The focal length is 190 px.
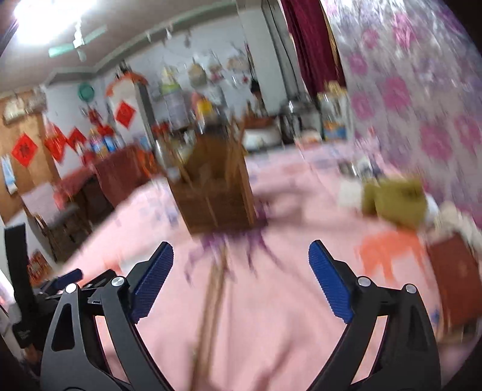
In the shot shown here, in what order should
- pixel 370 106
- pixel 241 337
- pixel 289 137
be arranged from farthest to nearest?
pixel 289 137
pixel 370 106
pixel 241 337

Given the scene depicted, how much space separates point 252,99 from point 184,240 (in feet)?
7.762

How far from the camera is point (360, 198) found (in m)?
0.288

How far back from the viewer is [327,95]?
0.683m

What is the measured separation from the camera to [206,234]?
0.380m

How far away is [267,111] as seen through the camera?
2.208m

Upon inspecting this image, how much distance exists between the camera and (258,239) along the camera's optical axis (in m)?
0.334

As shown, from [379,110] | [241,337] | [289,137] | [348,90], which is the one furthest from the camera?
[289,137]

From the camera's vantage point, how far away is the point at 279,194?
0.461 meters

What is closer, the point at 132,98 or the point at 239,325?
the point at 239,325

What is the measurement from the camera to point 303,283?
0.224 metres

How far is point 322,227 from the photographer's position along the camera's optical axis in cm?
30.9

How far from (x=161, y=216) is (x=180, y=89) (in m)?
2.098

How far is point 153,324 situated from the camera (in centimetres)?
20.4

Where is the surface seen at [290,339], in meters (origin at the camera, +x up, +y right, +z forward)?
(-0.168, 0.056, 0.157)

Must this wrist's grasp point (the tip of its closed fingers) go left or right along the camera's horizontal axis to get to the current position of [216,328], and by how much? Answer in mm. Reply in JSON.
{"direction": "left", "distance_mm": 33}

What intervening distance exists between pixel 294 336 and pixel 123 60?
3493 millimetres

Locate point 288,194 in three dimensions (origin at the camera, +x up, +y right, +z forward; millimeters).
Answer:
(-4, 117, 450)

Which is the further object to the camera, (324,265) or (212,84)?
(212,84)

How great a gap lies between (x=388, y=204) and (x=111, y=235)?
2.336ft

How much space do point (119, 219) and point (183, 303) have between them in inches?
20.00

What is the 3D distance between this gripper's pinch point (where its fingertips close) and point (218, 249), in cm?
22.3

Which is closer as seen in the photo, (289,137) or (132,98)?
(289,137)

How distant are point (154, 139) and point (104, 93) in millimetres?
1529

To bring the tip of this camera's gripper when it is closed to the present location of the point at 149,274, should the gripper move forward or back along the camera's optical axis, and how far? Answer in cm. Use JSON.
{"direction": "back", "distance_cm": 5.2}

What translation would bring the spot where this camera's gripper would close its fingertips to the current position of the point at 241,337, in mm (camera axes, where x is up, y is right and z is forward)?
(-139, 0, 45)

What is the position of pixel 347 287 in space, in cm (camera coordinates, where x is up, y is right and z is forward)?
(-4.1, 4.6, 6.3)
